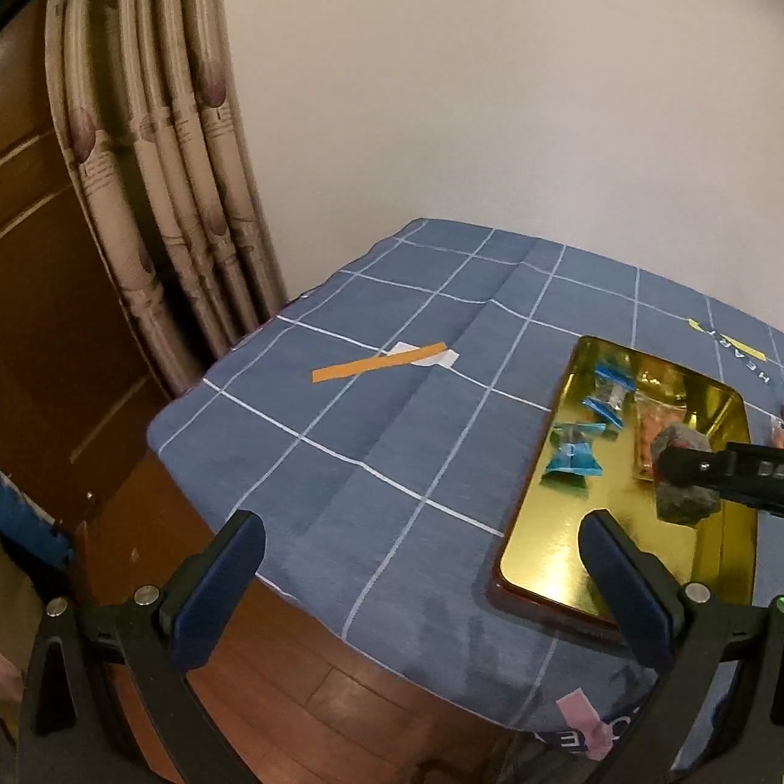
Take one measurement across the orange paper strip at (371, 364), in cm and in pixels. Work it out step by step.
Physical span ≈ 14.9 cm
Edges: (312, 377), (446, 348)
Span in pixels = √((446 - 312)² + (377 - 348)²) = 137 px
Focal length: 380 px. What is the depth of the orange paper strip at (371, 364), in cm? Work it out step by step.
Distance from the camera = focal length · physical span / span in pixels = 380 · 14.9 / 137 = 41.3 cm
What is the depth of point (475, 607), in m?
0.23
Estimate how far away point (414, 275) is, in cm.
53.0
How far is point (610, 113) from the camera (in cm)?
38.8
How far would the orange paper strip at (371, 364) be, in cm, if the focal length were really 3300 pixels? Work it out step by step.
Distance from the camera = focal length · physical span / span in pixels = 3300 · 14.9 / 137 = 358.9 cm
